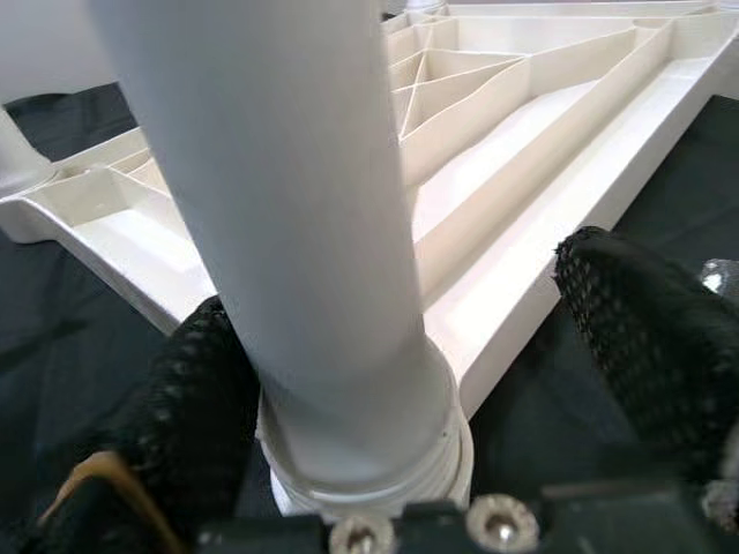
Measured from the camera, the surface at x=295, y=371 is 7.2 centimeters away.
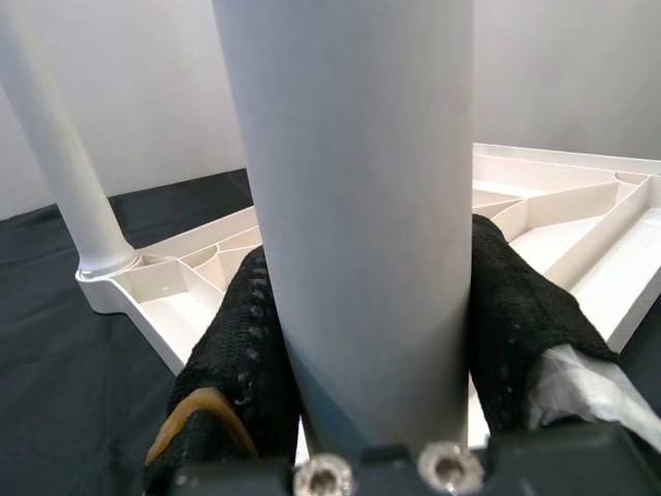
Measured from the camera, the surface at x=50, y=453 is 20.4 centimeters away.
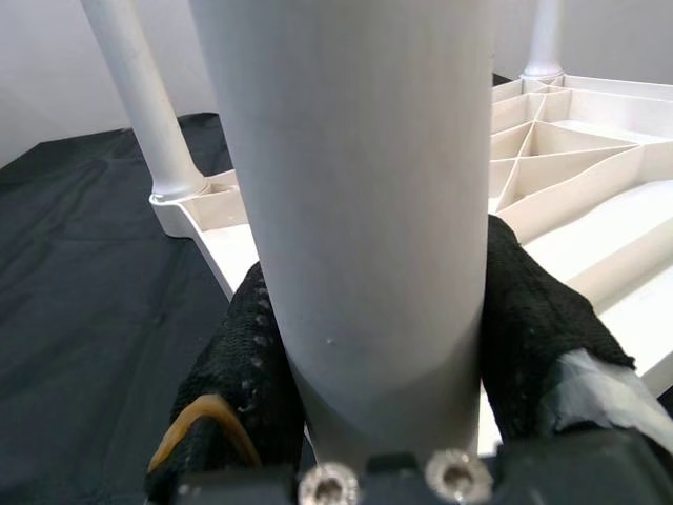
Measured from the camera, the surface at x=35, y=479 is 18.0 centimeters away.
